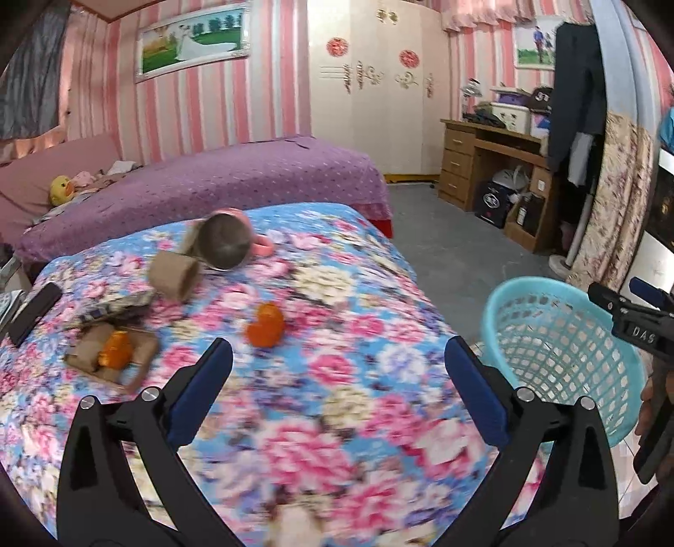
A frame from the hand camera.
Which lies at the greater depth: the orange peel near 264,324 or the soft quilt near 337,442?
orange peel

